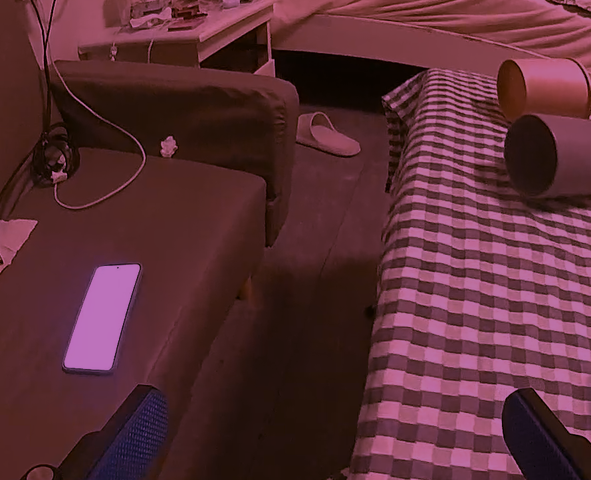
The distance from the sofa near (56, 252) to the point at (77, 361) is 22 centimetres.
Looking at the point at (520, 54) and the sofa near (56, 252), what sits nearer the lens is the sofa near (56, 252).
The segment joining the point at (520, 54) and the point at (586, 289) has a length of 112 centimetres.
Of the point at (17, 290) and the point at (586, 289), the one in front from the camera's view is the point at (586, 289).
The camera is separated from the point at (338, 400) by 71 centimetres.
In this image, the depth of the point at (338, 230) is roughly 102 centimetres.
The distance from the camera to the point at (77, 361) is 43 centimetres.
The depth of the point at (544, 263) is 25 centimetres.
